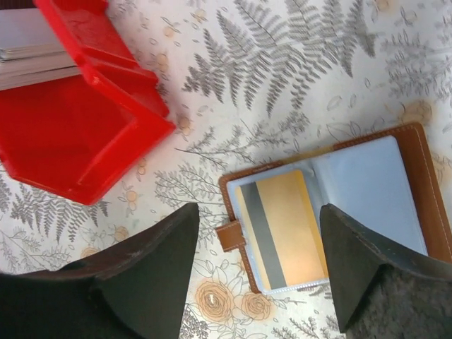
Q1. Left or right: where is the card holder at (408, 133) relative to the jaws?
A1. Right.

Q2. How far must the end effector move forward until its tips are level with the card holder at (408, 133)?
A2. 7.0 cm.

